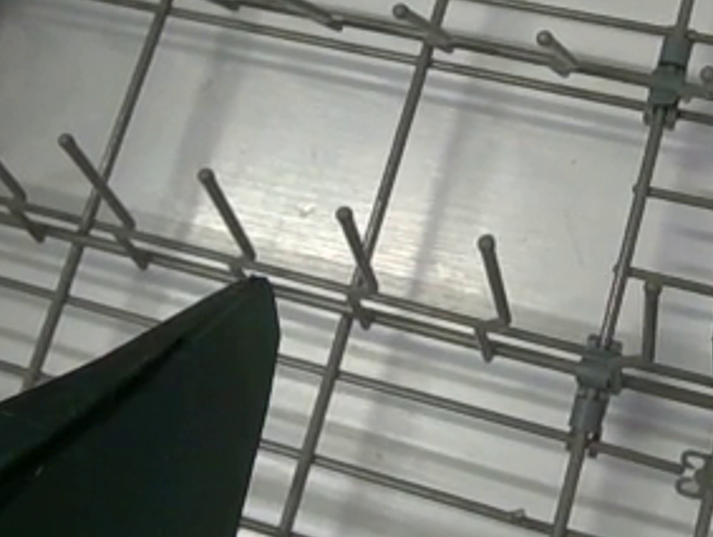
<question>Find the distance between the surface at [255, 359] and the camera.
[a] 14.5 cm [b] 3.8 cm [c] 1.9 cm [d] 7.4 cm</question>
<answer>[a]</answer>
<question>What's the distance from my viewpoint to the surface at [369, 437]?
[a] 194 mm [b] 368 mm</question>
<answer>[b]</answer>
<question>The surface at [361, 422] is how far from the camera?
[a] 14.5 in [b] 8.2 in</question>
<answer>[a]</answer>
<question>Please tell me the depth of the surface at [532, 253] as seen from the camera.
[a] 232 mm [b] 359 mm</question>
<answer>[b]</answer>
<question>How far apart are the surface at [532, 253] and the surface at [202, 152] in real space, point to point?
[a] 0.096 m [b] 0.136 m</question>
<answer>[b]</answer>
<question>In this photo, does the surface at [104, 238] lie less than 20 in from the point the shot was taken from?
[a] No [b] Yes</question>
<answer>[b]</answer>
